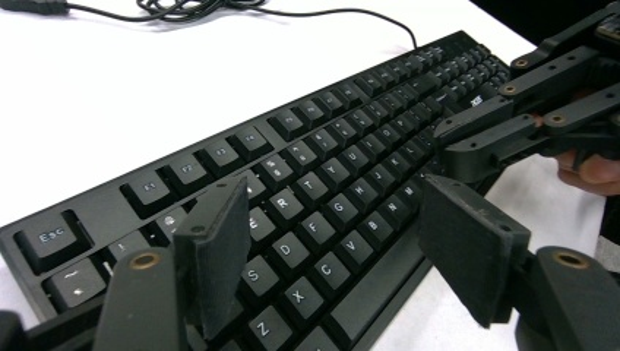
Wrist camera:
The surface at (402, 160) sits 20.3 centimeters from the camera.
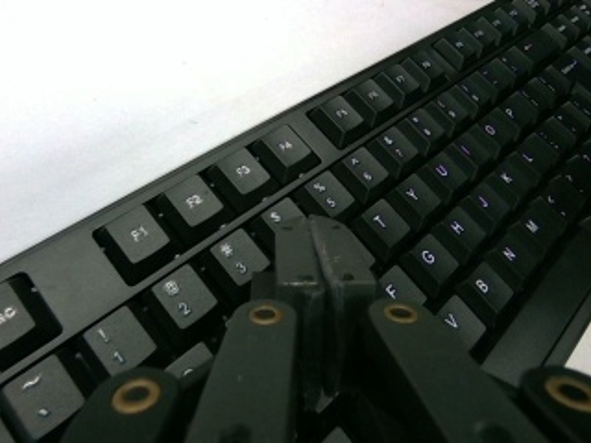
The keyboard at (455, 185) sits 15.2 centimeters from the camera.
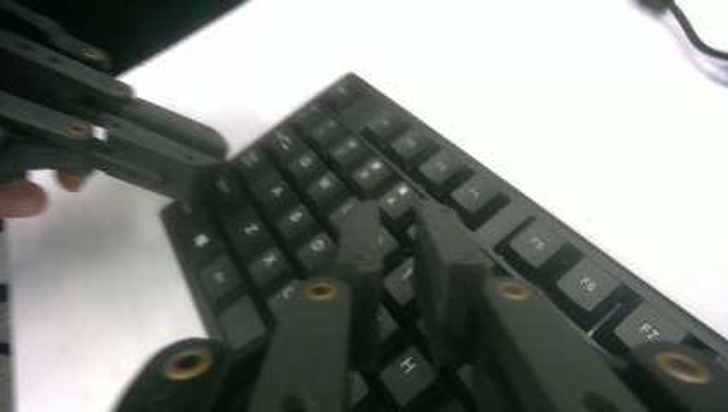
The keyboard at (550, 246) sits 12.2 centimeters from the camera.
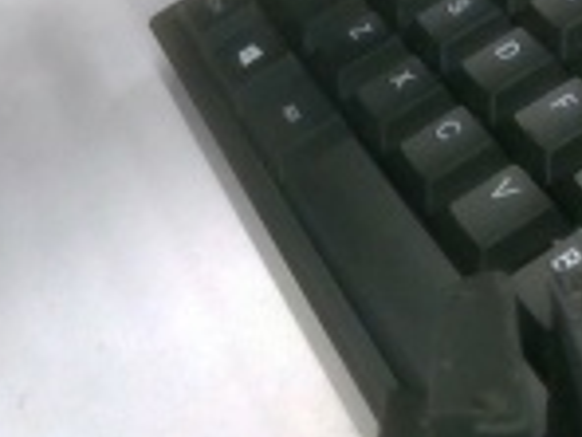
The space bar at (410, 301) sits 13.7 centimeters from the camera.
